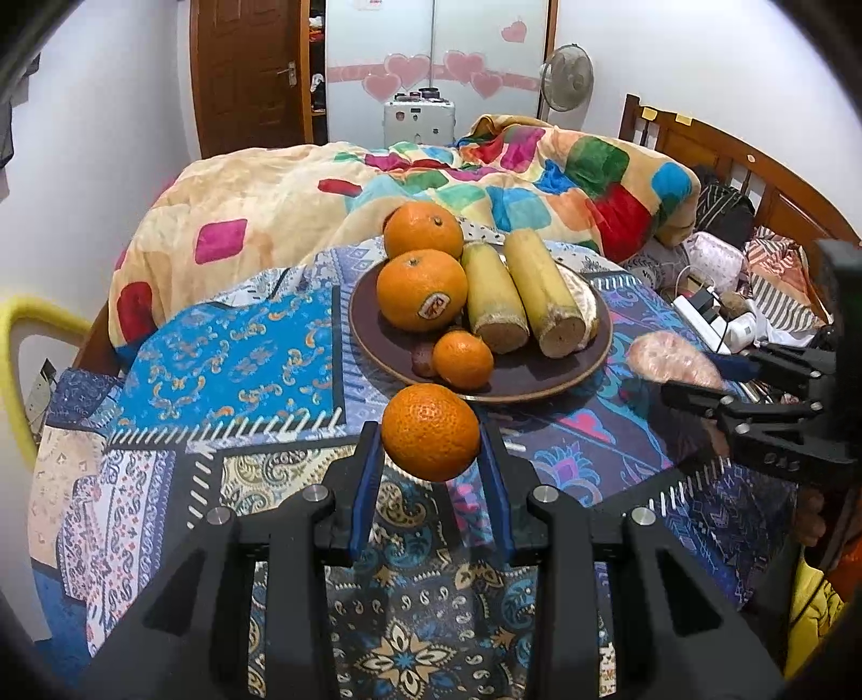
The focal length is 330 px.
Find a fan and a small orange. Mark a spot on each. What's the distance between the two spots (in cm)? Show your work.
Fan: at (570, 78), depth ≈ 117.6 cm
Small orange: at (429, 431), depth ≈ 10.4 cm
Offset in the image plane ≈ 158.5 cm
Depth offset = 117.6 − 10.4 = 107.2 cm
Distance = √(offset in the image plane² + depth offset²) = √(158.5² + 107.2²) = 191.3 cm
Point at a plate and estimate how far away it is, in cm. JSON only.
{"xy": [525, 375], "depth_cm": 19.8}
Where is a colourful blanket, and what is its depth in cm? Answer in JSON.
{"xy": [237, 215], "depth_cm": 45.1}
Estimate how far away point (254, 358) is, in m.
0.217
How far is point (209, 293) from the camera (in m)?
0.405
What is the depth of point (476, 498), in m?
0.151
